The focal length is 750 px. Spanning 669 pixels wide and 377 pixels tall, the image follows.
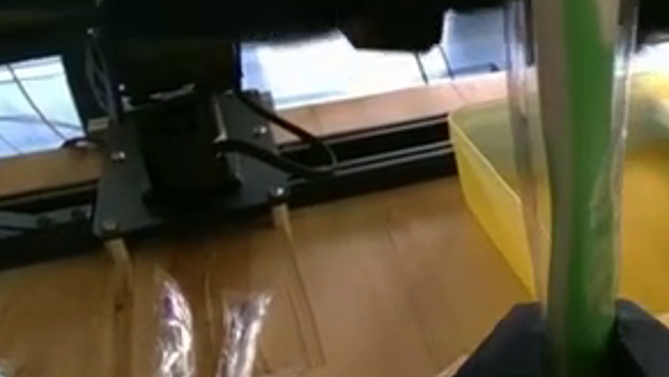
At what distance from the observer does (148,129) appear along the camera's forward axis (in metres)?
0.523

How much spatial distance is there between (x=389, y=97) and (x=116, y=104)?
9.89 inches

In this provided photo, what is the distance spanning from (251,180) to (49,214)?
130 mm

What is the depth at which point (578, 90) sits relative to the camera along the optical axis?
0.242 feet

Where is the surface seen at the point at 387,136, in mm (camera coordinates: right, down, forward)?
(44, -41, 599)

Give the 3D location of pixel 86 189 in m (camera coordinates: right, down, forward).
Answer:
(-0.172, 0.001, 0.591)

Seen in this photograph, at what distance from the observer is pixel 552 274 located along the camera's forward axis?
8.4cm

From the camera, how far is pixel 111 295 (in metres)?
0.495

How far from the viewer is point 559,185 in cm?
7.9

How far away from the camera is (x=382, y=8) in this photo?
0.157 meters

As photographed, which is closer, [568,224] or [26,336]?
[568,224]

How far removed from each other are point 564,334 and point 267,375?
33.6 cm

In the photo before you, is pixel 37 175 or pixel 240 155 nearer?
pixel 240 155

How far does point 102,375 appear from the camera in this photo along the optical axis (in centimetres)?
42.9

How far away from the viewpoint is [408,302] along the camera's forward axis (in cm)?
44.4

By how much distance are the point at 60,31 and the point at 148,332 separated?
19.58 inches

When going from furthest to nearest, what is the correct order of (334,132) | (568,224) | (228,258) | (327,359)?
(334,132)
(228,258)
(327,359)
(568,224)

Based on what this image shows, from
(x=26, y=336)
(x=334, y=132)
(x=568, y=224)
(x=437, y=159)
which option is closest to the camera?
(x=568, y=224)

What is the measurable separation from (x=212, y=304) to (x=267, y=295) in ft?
0.106

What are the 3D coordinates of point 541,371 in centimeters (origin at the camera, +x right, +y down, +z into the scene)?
(2.2, 2.0, 7.8)

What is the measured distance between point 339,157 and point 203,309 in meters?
0.176

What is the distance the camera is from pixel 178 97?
51.6 cm

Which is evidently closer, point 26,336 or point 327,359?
point 327,359
